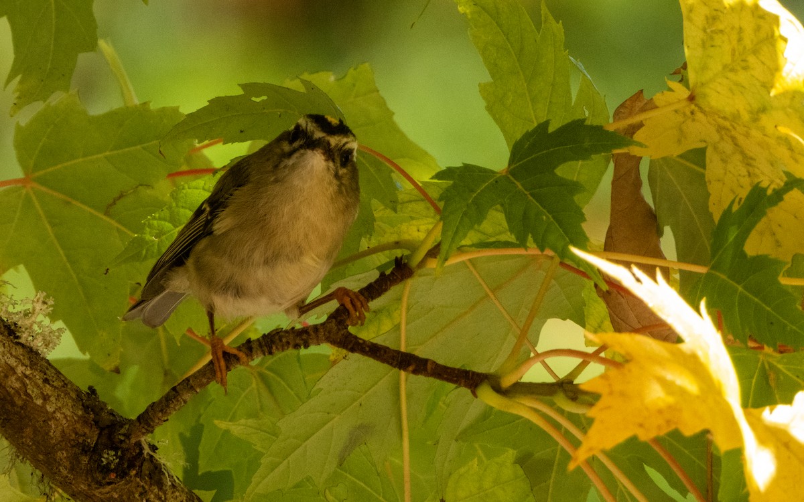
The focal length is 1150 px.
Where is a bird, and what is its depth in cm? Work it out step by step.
Location: (264, 234)
Endpoints: (155, 326), (355, 138)
Size in the image = √((355 - 155)² + (326 - 138)²) = 274 px
True size ≈ 9.1 cm
Depth = focal length × true size / size in the image = 1150 × 9.1 / 274 = 38.2 cm
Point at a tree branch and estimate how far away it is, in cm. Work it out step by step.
Location: (309, 340)
Endpoints: (128, 431), (485, 373)
Size in the image = √((485 - 128)² + (431 - 373)²) = 362 px
True size ≈ 10.3 cm
Depth = focal length × true size / size in the image = 1150 × 10.3 / 362 = 32.7 cm
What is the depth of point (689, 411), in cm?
23.6
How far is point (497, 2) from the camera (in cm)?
32.4
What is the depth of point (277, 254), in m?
0.377
